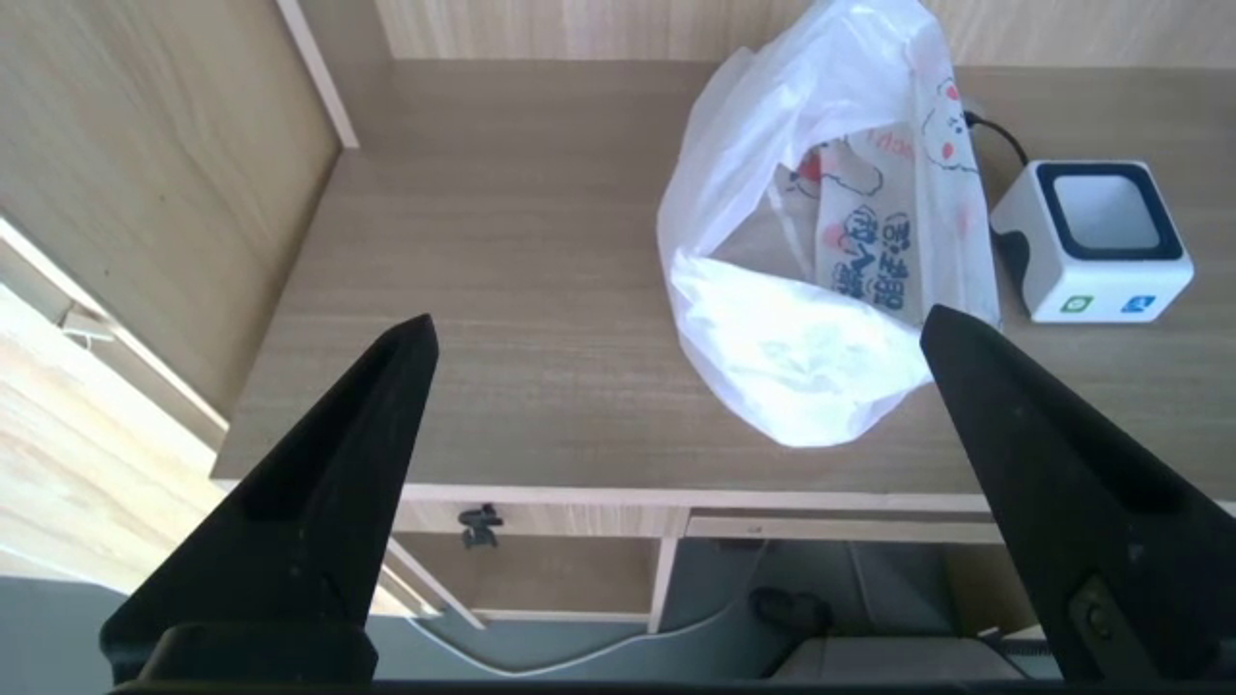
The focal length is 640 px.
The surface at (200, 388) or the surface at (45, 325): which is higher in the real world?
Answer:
The surface at (45, 325) is higher.
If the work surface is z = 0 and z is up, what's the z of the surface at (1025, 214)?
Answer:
Its height is 4.6 centimeters.
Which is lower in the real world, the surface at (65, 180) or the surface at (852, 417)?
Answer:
It's the surface at (852, 417).
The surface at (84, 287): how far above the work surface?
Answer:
It's 11.4 centimeters up.
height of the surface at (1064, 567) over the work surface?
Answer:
It's 29.6 centimeters up.
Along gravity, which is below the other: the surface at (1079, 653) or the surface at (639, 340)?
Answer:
It's the surface at (639, 340).
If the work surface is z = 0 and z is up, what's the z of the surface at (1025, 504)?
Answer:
Its height is 29.2 centimeters.
